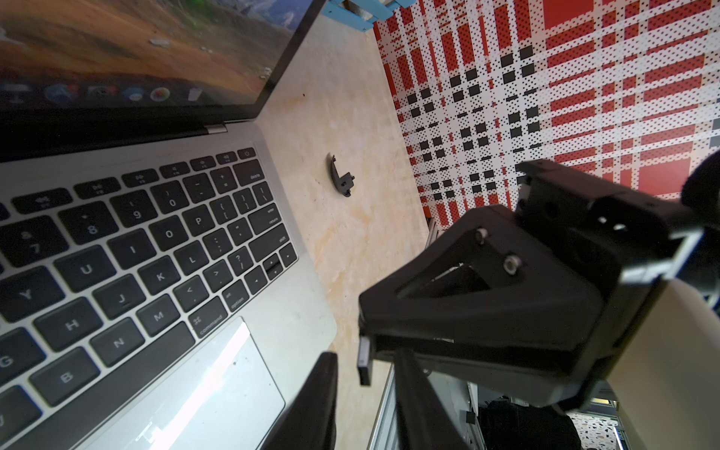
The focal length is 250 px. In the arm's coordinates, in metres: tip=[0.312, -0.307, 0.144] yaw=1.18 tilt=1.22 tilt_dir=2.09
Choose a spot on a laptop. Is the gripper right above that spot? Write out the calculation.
Laptop: at (168, 327)
Going straight down, the gripper lands at: (190, 350)
Error right in the image ≈ -0.015 m
Error up in the image ≈ 0.013 m
Image right, in the arm's axes = (cos(yaw), sin(yaw)) = (cos(1.18), sin(1.18)) = (0.381, 0.925)
Image up, in the arm's axes = (-sin(yaw), cos(yaw)) = (-0.925, 0.381)
Move = error right × image right + error up × image up = -0.015 × (0.381, 0.925) + 0.013 × (-0.925, 0.381) = (-0.018, -0.009) m
New position = tip + move = (0.312, -0.307) + (-0.018, -0.009) = (0.294, -0.316) m
Distance to move = √((-0.018)² + (-0.009)²) = 0.02012 m
Lined up (within 0.02 m)? 0.02012 ≥ 0.02, so no
